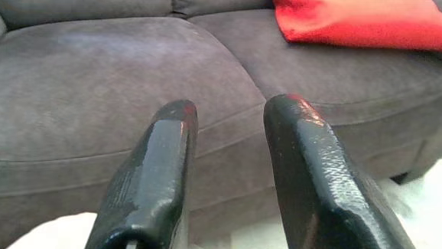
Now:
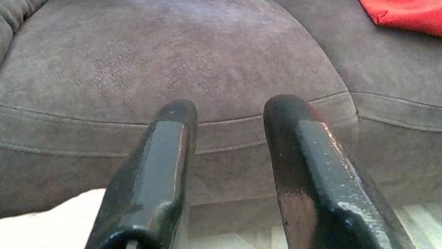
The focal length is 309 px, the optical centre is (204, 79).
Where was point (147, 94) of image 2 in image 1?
[86, 130]
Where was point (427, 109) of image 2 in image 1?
[332, 107]
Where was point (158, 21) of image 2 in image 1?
[93, 62]
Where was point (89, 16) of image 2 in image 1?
[29, 66]
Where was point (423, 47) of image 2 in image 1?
[326, 56]
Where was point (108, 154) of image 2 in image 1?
[55, 188]
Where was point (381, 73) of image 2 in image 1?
[293, 83]
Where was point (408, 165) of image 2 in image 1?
hidden
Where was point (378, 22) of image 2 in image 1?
[289, 39]
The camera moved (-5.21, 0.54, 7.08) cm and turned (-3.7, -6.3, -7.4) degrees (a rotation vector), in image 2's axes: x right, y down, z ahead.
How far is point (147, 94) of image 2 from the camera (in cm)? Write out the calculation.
Same point in image 1: (86, 130)
Lens distortion: small
With the camera's turn undone = (86, 130) rotated by (3.7, 6.3, 7.4) degrees = (120, 96)
Shift in x = 120 − 147 = -27 px
Pixels from centre = 120 − 204 = -84 px
Depth = (focal length × move right − pixels from centre × move ahead) / shift = (309 × (-5.21) − (-84) × 7.08) / (-27) = (-1609.89 − (-594.72)) / (-27) = -1015.17 / (-27) = 37.6 cm
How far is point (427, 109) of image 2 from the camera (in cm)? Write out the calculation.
Same point in image 1: (332, 107)
Lens distortion: small
With the camera's turn undone = (332, 107) rotated by (3.7, 6.3, 7.4) degrees = (369, 107)
Shift in x = 369 − 427 = -58 px
Pixels from centre = 369 − 204 = 165 px
Depth = (focal length × move right − pixels from centre × move ahead) / shift = (309 × (-5.21) − 165 × 7.08) / (-58) = (-1609.89 − 1168.2) / (-58) = -2778.09 / (-58) = 47.9 cm
